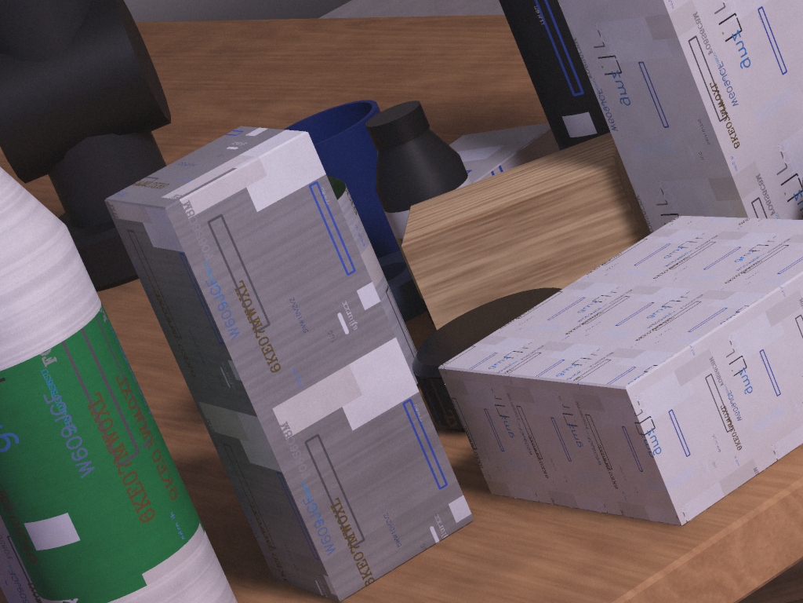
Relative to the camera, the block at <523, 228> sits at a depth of 1.6 meters.
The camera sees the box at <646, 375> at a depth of 1.3 meters.
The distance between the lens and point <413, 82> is 2.2 meters.
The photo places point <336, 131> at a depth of 1.9 meters.
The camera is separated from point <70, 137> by 2.0 meters.
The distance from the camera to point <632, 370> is 1.3 meters.
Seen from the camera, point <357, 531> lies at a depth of 1.4 meters.
